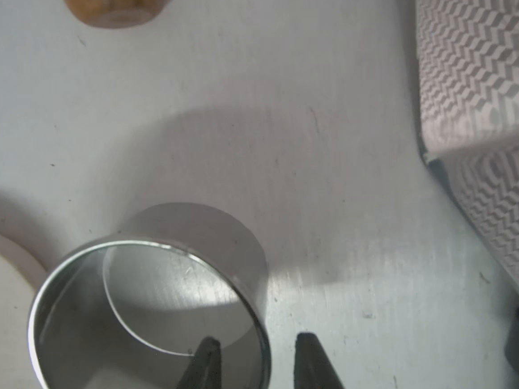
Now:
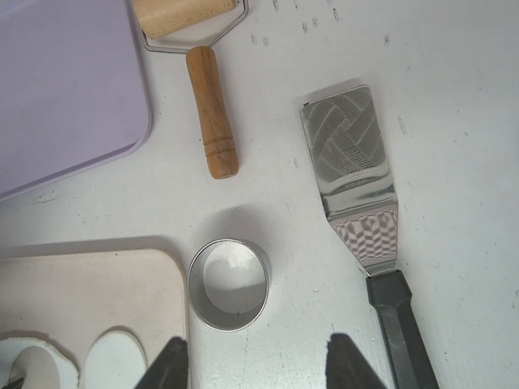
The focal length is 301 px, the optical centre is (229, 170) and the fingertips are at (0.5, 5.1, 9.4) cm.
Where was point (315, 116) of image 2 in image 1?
out of view
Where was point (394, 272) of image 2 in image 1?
out of view
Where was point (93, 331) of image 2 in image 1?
out of view
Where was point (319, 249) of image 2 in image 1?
[388, 227]
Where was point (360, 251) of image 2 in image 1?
[507, 243]
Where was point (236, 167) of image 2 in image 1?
out of view
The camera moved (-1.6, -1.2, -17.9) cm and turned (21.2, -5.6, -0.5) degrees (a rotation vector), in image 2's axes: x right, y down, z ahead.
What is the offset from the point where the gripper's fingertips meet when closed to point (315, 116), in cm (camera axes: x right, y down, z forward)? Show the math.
Same point in image 1: out of view, so can't triangulate
Depth by eye ≈ 27.0 cm
Right of the camera ≈ 7.7 cm
Down from the camera ≈ -4.5 cm
From the fingertips = (right, down, depth) - fingertips = (7.7, -4.5, 27.0) - (0.5, 5.1, 9.4) = (7.2, -9.6, 17.6) cm
Between the fingers? no
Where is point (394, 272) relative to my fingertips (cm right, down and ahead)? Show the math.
Same point in image 1: out of view, so can't triangulate
Depth by eye ≈ 23.6 cm
Right of the camera ≈ 12.9 cm
Down from the camera ≈ 7.5 cm
From the fingertips = (right, down, depth) - fingertips = (12.9, 7.5, 23.6) - (0.5, 5.1, 9.4) = (12.4, 2.4, 14.2) cm
Between the fingers? no
